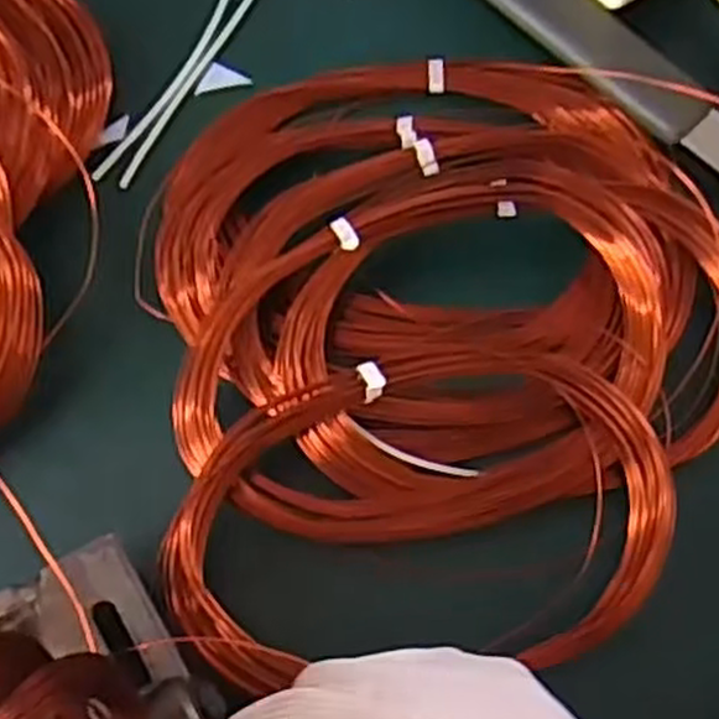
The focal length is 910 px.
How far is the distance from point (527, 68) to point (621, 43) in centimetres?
3.5

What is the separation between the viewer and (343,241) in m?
0.318

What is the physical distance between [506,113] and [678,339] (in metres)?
0.104

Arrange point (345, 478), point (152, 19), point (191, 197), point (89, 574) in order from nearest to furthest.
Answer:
point (89, 574) < point (345, 478) < point (191, 197) < point (152, 19)

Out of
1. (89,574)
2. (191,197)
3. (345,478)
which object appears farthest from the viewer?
(191,197)

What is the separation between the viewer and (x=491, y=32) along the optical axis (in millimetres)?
364

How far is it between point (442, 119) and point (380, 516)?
0.147 m

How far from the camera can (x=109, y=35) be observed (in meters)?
0.379

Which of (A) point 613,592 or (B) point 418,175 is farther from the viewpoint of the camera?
(B) point 418,175

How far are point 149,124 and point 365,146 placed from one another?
8.1 cm

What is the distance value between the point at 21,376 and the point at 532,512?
0.577 ft

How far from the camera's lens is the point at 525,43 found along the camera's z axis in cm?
35.9

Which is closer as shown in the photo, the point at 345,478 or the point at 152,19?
the point at 345,478

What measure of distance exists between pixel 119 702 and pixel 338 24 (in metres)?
0.266

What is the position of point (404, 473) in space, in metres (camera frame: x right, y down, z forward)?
(0.016, 0.040, 0.309)

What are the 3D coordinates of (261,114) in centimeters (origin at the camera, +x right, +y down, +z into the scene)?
(-3.3, -8.6, 36.0)

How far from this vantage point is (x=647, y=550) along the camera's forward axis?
0.281m

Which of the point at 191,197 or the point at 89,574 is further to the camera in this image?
the point at 191,197

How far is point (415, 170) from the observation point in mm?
337

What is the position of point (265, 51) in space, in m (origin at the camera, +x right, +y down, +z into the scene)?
(-0.033, -0.112, 0.375)

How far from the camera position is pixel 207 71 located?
37.2cm

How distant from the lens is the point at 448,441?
311mm

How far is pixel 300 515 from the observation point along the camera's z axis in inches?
11.98
